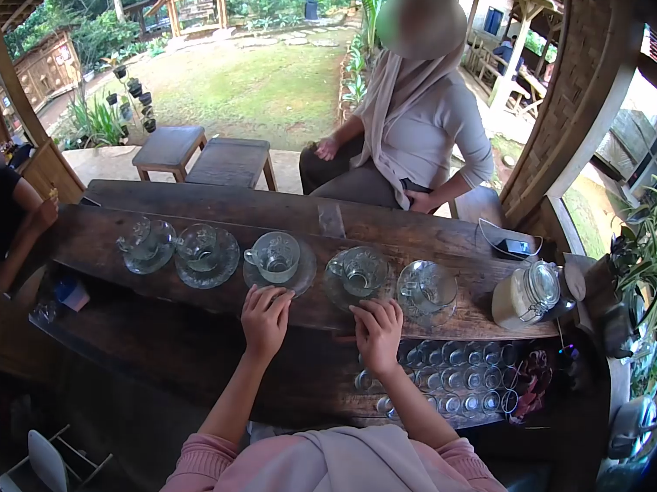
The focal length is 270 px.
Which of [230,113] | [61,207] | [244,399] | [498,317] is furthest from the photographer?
[230,113]

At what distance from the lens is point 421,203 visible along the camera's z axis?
82.7 cm

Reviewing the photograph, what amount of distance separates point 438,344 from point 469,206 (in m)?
0.708

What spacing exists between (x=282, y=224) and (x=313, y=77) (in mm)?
3956

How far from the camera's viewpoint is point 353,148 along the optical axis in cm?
95.8

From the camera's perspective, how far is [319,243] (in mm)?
563

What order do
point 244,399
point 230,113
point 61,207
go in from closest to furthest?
1. point 244,399
2. point 61,207
3. point 230,113

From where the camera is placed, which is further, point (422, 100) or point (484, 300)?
point (422, 100)

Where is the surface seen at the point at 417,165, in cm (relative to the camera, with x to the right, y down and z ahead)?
(29.0, -25.7, 80.1)

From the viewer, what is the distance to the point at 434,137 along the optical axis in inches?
27.95

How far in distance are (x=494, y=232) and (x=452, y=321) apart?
1.787 ft

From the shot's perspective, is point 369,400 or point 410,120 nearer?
point 369,400

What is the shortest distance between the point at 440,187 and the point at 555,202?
0.605 m

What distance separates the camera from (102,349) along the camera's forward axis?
0.478 meters

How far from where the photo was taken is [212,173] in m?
1.001

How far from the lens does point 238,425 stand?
370 mm

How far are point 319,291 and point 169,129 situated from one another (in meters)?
1.288

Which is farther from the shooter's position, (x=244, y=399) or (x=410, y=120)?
(x=410, y=120)

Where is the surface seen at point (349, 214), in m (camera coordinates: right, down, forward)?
(0.062, -0.093, 0.800)

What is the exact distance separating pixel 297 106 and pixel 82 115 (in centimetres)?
335.8

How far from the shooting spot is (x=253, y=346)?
0.417 metres

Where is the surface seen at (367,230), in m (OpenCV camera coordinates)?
(0.115, -0.045, 0.786)

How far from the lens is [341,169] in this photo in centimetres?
101.5
